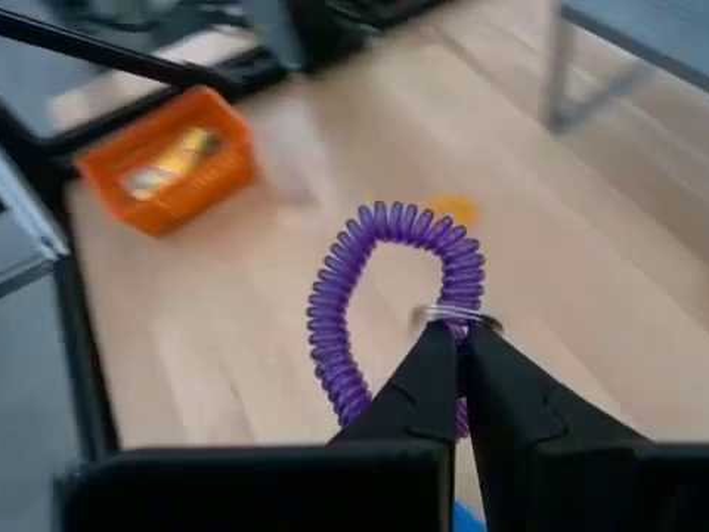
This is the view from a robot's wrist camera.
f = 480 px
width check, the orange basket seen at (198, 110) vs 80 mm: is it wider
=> Yes.
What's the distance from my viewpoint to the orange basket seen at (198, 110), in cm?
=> 51.6 cm.
